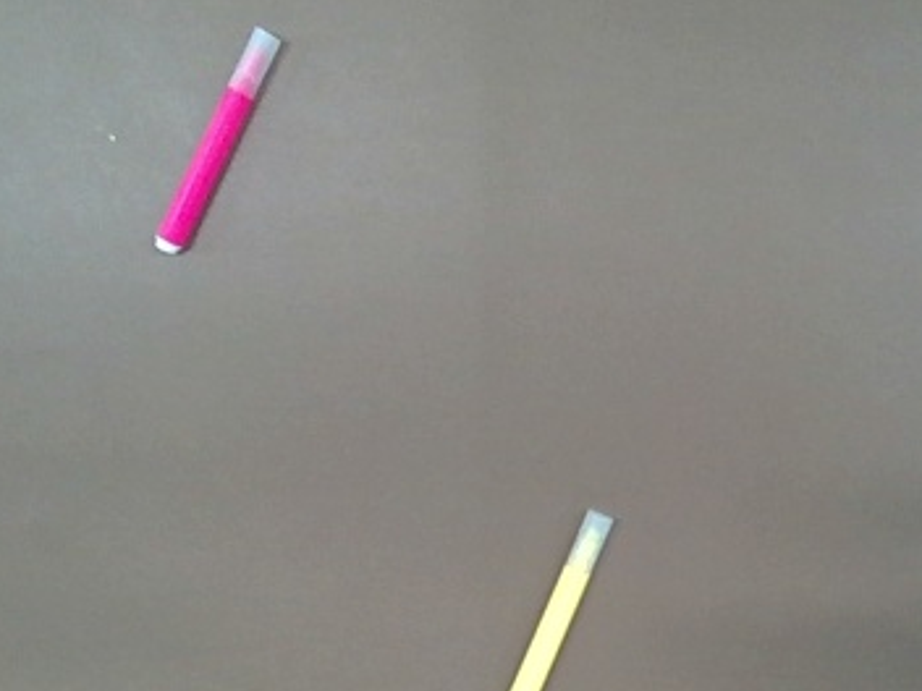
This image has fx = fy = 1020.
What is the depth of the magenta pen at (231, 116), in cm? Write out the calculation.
True size: about 13.3 cm
Edges: (166, 252), (270, 35)
Size in pixels = sqrt((270 - 166)^2 + (252 - 35)^2) = 241 px
Distance = focal length * true size / size in pixels = 1020 * 13.3 / 241 = 56.3 cm
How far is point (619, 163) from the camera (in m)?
0.549
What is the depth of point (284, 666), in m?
0.619
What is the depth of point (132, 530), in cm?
61.2
